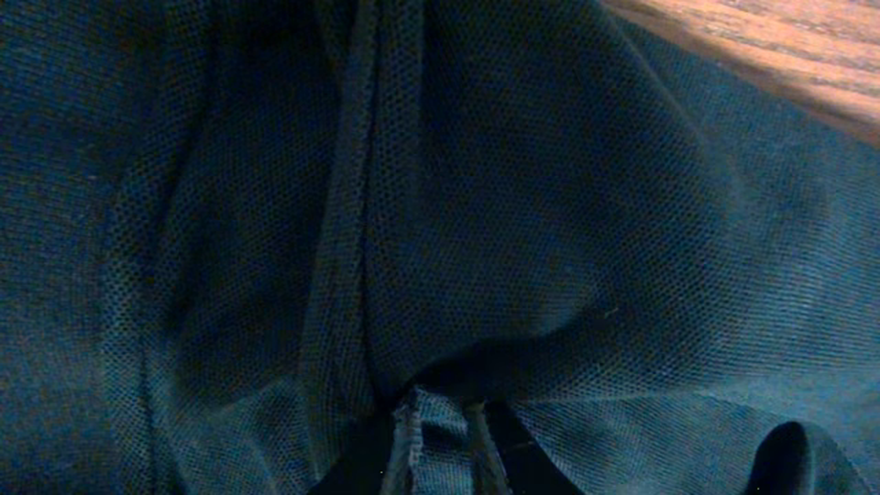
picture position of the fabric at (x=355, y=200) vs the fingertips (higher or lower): higher
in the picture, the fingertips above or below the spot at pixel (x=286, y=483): above
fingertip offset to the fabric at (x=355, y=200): left 1.5 cm; up 4.4 cm; forward 0.7 cm
